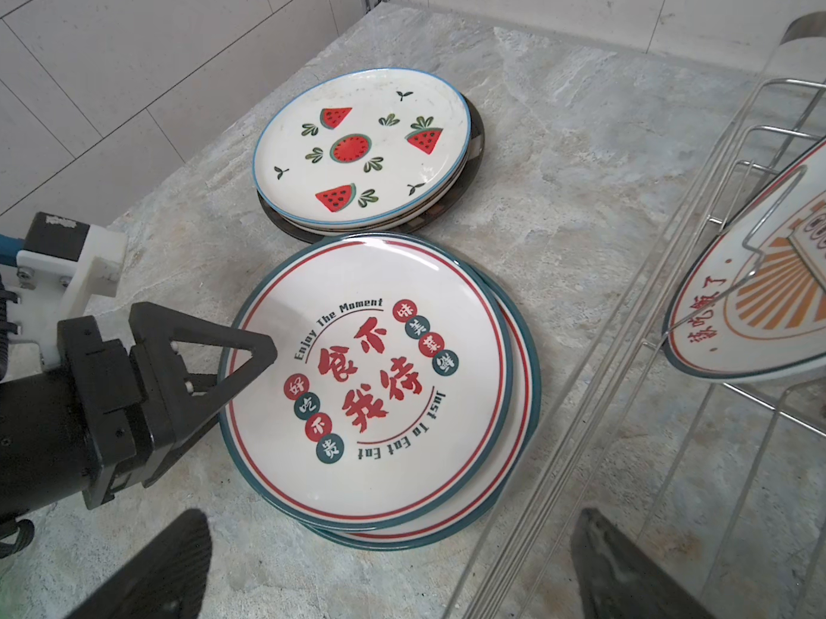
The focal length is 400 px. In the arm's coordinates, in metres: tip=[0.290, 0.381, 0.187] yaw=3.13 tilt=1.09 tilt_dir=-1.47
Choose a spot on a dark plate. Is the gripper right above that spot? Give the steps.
Dark plate: pixel (473, 147)
Spot straight below the gripper: (437, 576)
Offset right in the image ≈ 0.062 m
Offset up in the image ≈ 0.302 m
Image right, in the arm's axes = (cos(yaw), sin(yaw)) = (cos(3.13), sin(3.13)) = (-1.000, 0.012)
Image up, in the arm's axes = (-sin(yaw), cos(yaw)) = (-0.012, -1.000)
Move = offset right × image right + offset up × image up = 0.062 × (-1.000, 0.012) + 0.302 × (-0.012, -1.000) = (-0.066, -0.301) m
Target = tip + move = (0.290, 0.381) + (-0.066, -0.301) = (0.224, 0.080) m
Distance to move = √((-0.066)² + (-0.301)²) = 0.308 m
Lined up (within 0.02 m)? 0.308 ≥ 0.02, so no
